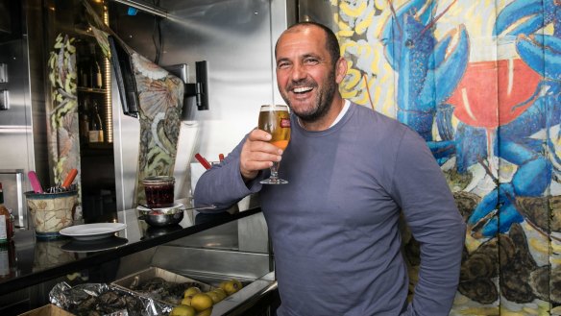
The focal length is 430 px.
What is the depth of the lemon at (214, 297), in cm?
169.6
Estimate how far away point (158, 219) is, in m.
1.354
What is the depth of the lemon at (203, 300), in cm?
155.2
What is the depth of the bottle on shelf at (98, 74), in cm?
382.2
